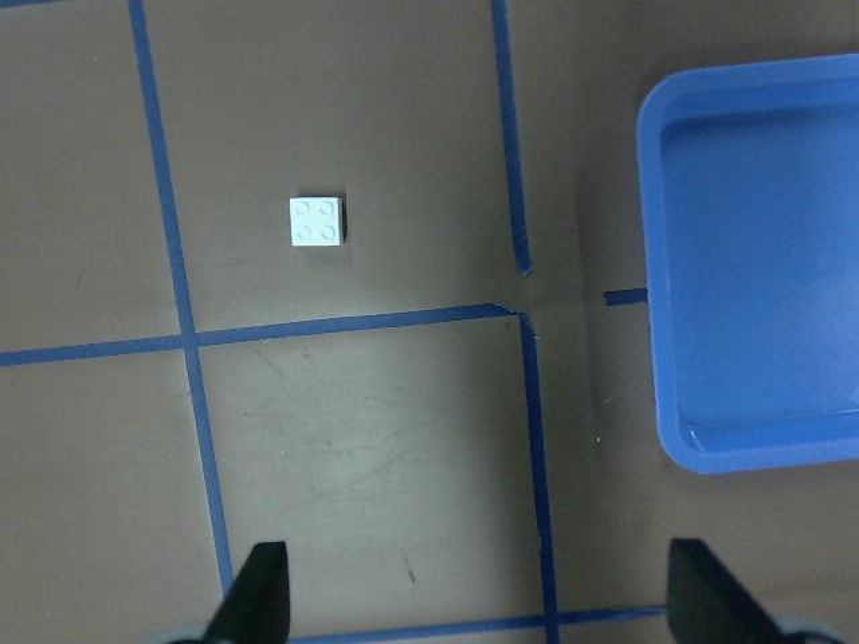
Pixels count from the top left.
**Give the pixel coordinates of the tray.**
x=752, y=256

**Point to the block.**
x=318, y=222

